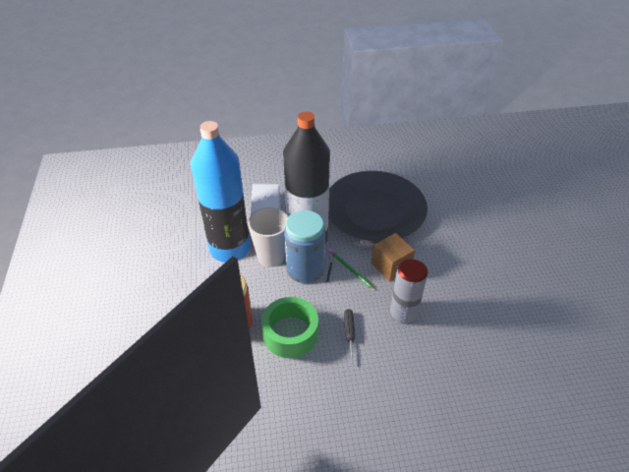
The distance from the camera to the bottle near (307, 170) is 98.2 centimetres.
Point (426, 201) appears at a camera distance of 122.1 centimetres.
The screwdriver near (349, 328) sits 99.3 centimetres from the camera.
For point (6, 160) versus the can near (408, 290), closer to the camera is the can near (408, 290).
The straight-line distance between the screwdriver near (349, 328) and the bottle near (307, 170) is 30.1 centimetres.
